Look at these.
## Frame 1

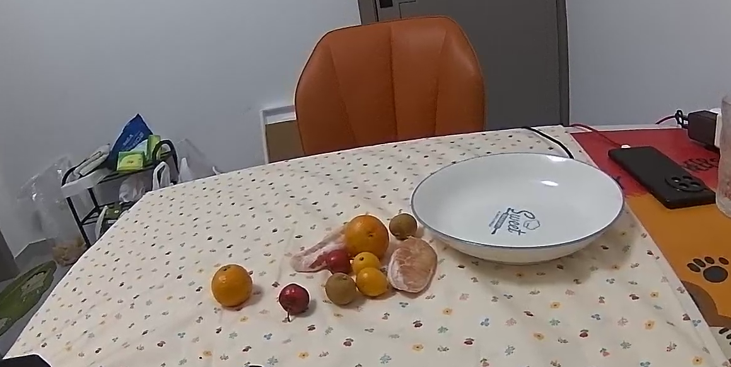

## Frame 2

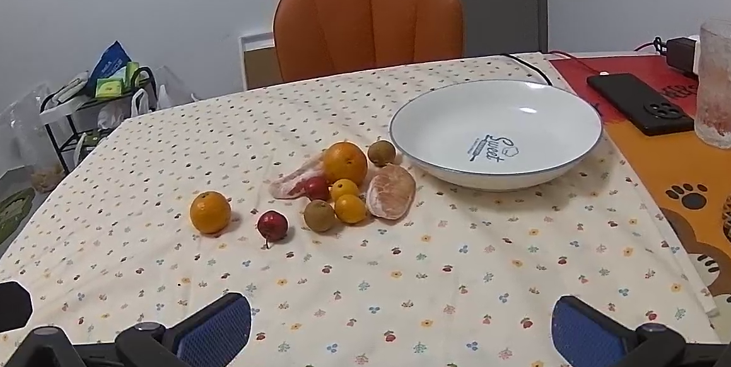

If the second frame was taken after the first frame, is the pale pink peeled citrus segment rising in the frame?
yes
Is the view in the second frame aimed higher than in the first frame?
no
